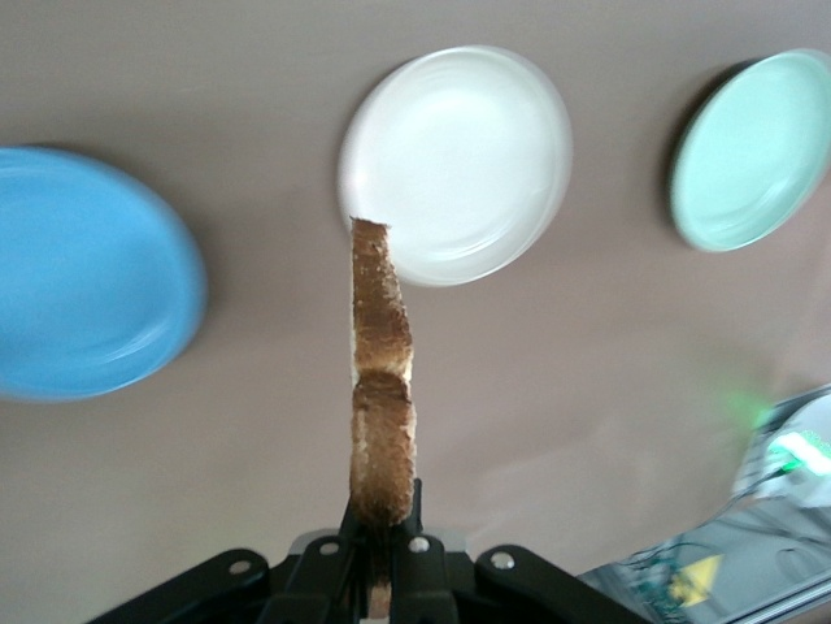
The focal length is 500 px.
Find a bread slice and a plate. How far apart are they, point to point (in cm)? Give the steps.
Bread slice: at (382, 471), depth ≈ 12.4 cm
Plate: at (457, 150), depth ≈ 42.8 cm
Gap in the image plane ≈ 18.5 cm
Depth gap = 42.8 - 12.4 = 30.4 cm
Straight-line distance = sqrt(gap in the image plane^2 + depth gap^2) = sqrt(18.5^2 + 30.4^2) = 35.6 cm
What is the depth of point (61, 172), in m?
0.346
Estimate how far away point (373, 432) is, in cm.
12.4
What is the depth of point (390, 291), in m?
0.155
